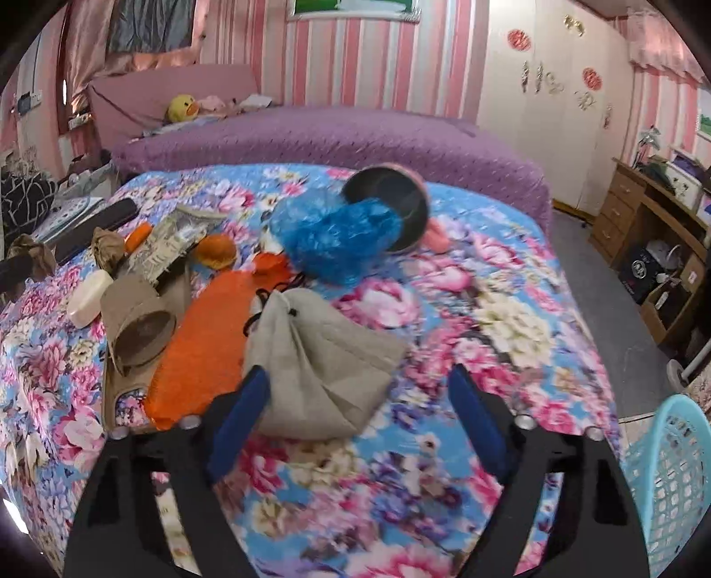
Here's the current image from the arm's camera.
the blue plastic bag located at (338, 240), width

6.2 centimeters

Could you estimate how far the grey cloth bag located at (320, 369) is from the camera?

13.2 centimeters

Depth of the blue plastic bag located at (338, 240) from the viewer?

17.4 centimeters

